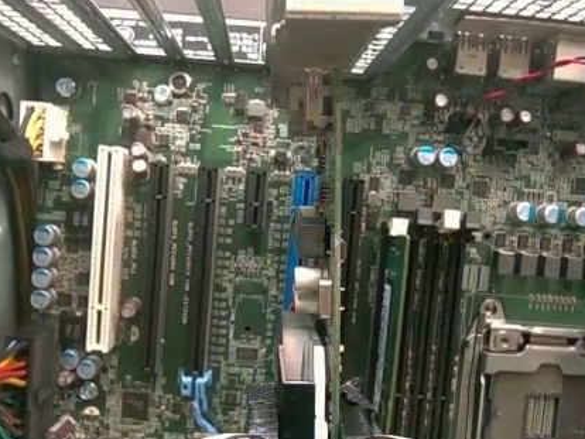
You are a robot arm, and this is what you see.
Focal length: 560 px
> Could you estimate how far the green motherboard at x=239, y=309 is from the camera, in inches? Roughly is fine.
10 in or so.
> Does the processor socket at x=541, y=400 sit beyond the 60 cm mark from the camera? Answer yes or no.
no
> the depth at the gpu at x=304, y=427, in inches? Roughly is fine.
5 in or so.
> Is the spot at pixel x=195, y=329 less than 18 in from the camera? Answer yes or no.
yes
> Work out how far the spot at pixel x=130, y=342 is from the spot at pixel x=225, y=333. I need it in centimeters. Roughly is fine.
Somewhere around 4 cm.
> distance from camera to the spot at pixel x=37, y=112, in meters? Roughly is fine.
0.21 m from the camera.
